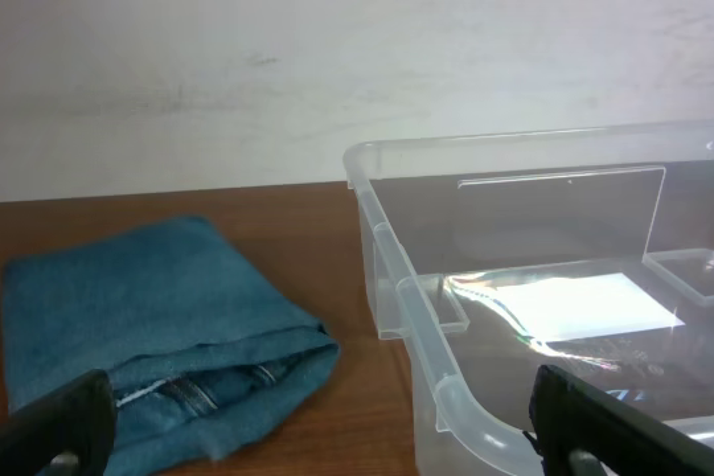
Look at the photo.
* **the blue cloth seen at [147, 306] forward separation from the jaw tips along the tool axis:** 17.8cm
* **L/R offset from the gripper to the blue cloth:** Left 12.6cm
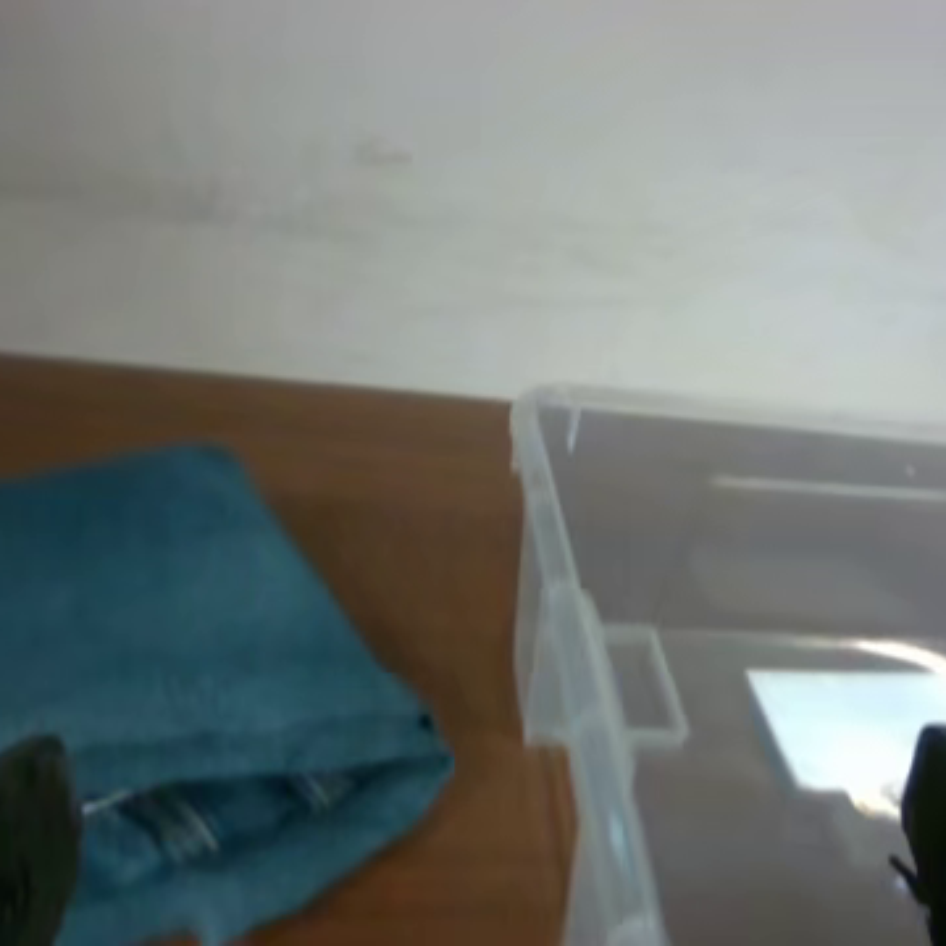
* **the blue cloth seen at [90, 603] forward separation from the jaw tips along the tool axis:** 20.7cm
* **L/R offset from the gripper to the blue cloth:** Left 16.1cm
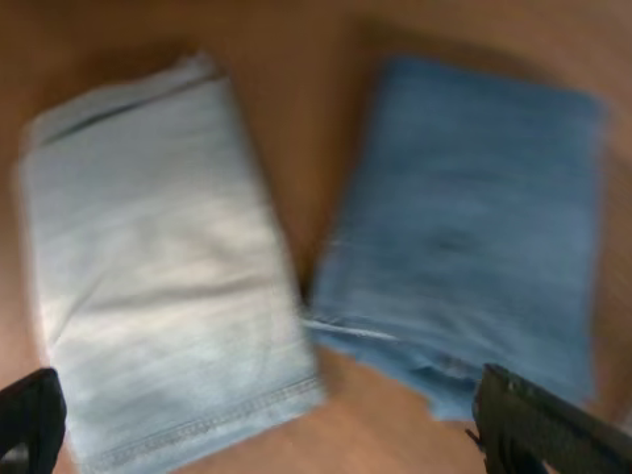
* **the blue cloth seen at [453, 285] forward separation from the jaw tips along the tool axis:** 16.1cm
* **L/R offset from the gripper to the jeans seen at [167, 304]:** Left 6.6cm
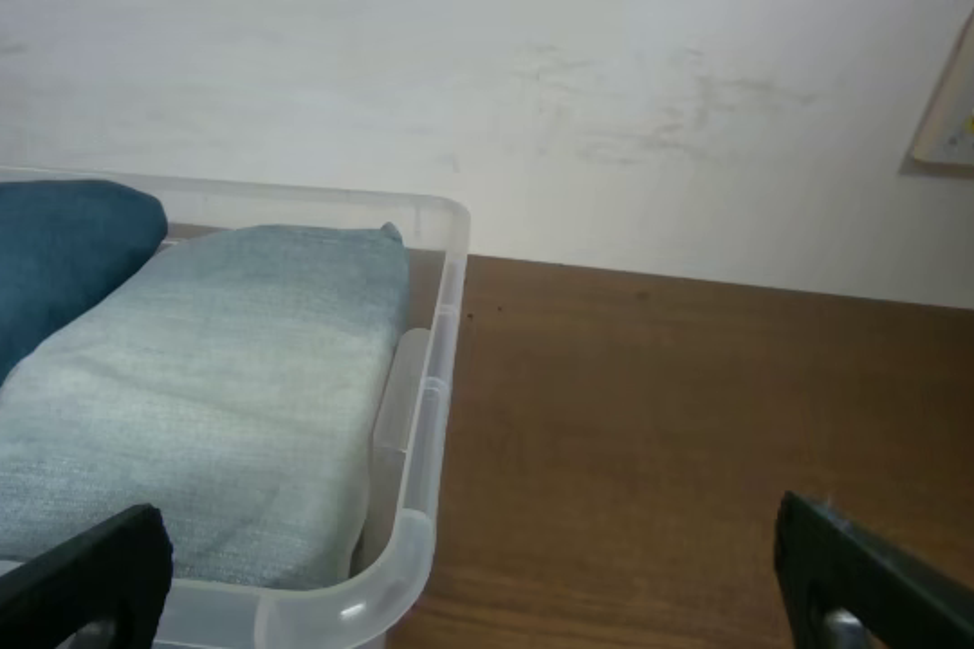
* **the blue cloth seen at [2, 255] forward separation from the jaw tips along the tool axis:** 18.4cm
* **L/R offset from the gripper to the blue cloth seen at [2, 255]:** Left 20.7cm
